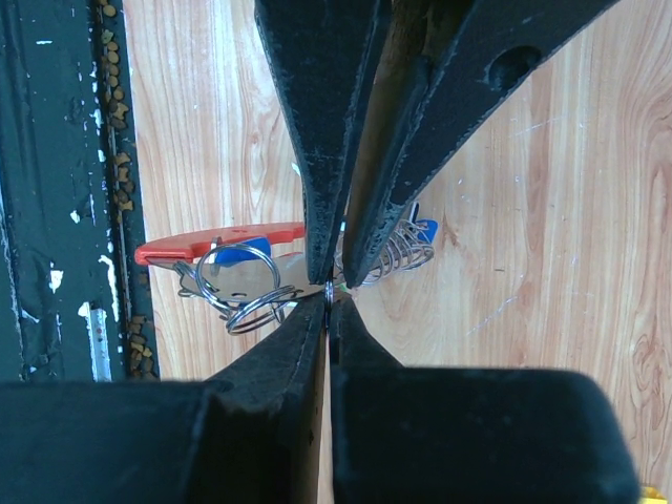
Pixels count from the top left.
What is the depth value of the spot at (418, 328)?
0.321 metres
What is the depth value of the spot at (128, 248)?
0.302 metres
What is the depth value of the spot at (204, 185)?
0.293 metres
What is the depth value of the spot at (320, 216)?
0.103 metres
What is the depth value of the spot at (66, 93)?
0.277 metres
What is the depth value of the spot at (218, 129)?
0.287 metres
